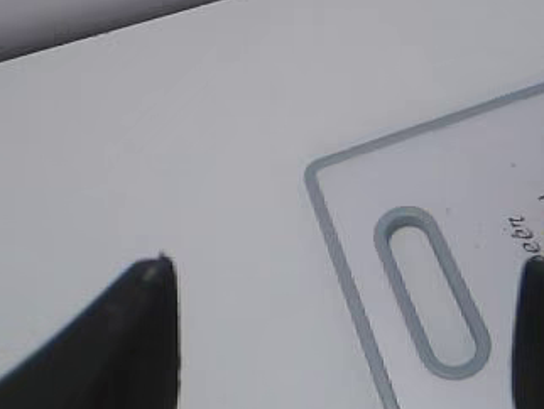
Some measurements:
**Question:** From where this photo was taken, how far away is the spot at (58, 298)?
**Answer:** It's about 55.2cm away.

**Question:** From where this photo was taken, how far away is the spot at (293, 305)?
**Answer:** It's about 51.2cm away.

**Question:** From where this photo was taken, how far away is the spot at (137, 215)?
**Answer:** It's about 57.5cm away.

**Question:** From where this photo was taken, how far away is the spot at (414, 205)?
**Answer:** It's about 52.3cm away.

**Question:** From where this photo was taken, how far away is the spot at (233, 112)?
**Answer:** It's about 60.7cm away.

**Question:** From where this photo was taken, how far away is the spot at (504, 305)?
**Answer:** It's about 47.5cm away.

